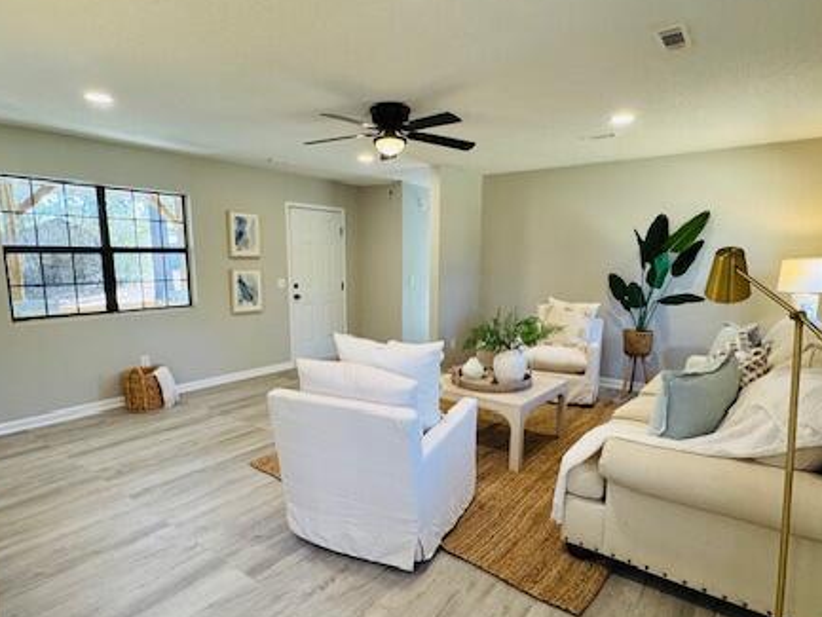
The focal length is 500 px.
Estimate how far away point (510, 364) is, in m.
3.406
